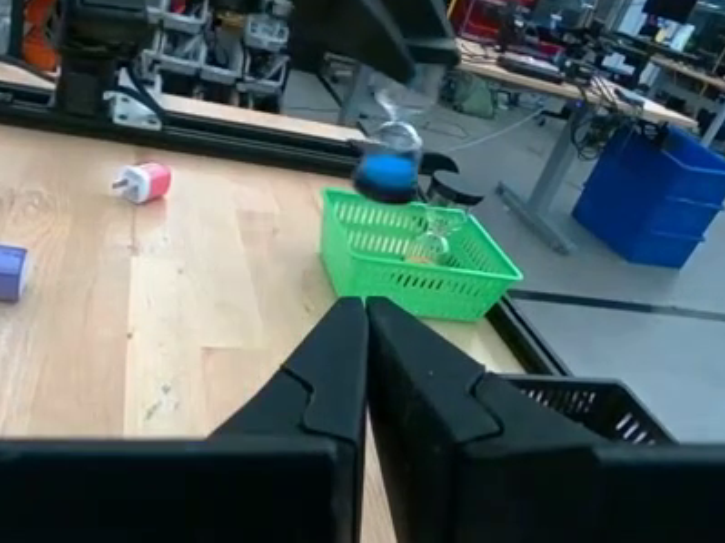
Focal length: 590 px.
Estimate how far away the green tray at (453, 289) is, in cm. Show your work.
Physical size ≈ 16.5 cm
Edges: (322, 243), (521, 277)
Size in the image = √((521 - 322)² + (277 - 243)²) = 202 px
Depth = focal length × physical size / size in the image = 590 × 16.5 / 202 = 48.2 cm
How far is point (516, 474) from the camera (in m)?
0.05
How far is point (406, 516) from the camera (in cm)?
7.7
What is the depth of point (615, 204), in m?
3.08
